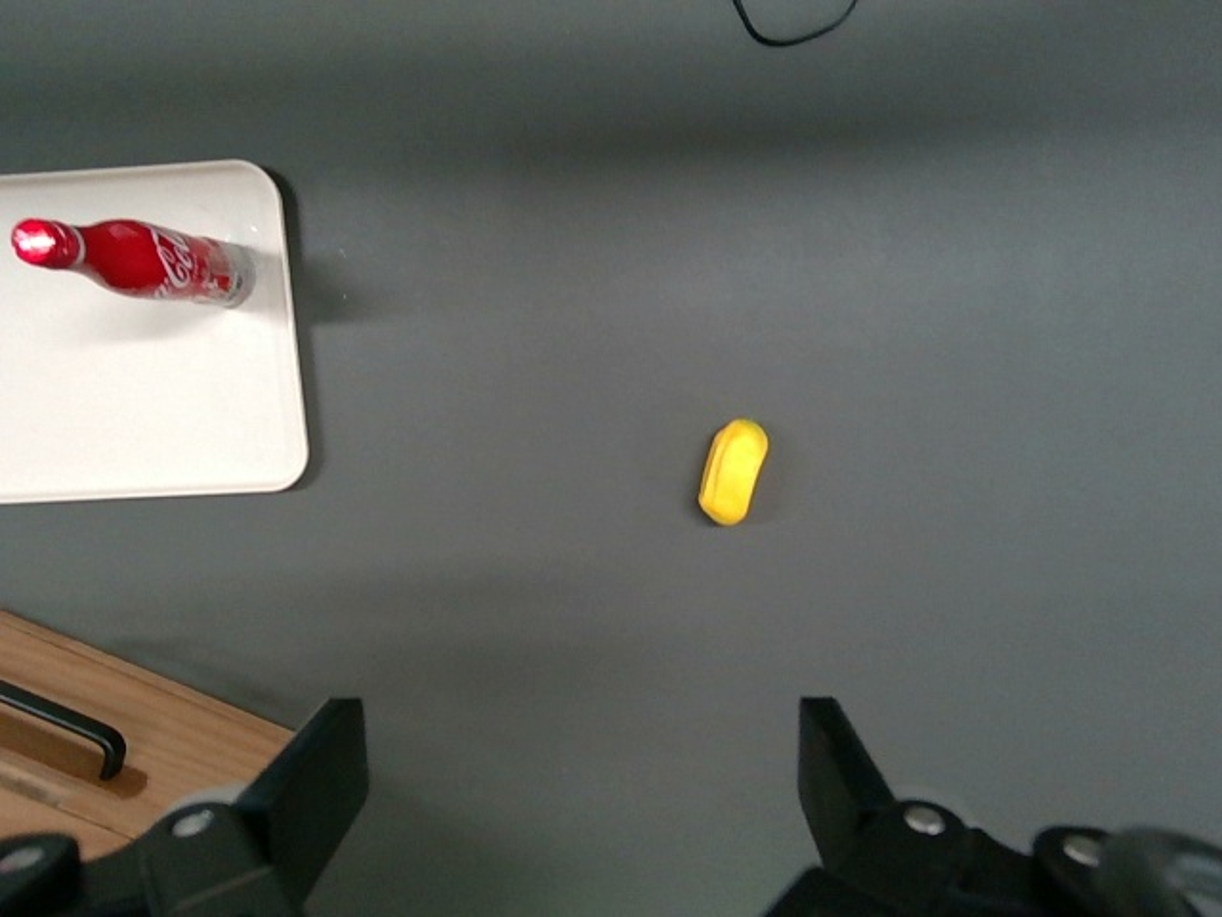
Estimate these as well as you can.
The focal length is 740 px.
**Question:** Width across the coke bottle, please. I need it in centimeters. Roughly is fine. Use a full sentence.
**Answer:** A grasp on the coke bottle requires a jaw opening of about 5cm.

**Question:** distance the tray at pixel column 136, row 404 and the coke bottle at pixel column 136, row 256
I need it in centimeters. Roughly is fine. Use a full sentence.
**Answer:** Going straight from the tray to the coke bottle covers 20cm.

**Question:** Where along the depth axis is the tray, counting from the camera? I need it in centimeters. Roughly is fine. Use a full sentence.
**Answer:** The tray is at a depth of 62cm.

**Question:** How far does the camera sit from the coke bottle? I need it in centimeters. Roughly is fine. Use a full sentence.
**Answer:** The depth of the coke bottle is 47cm.

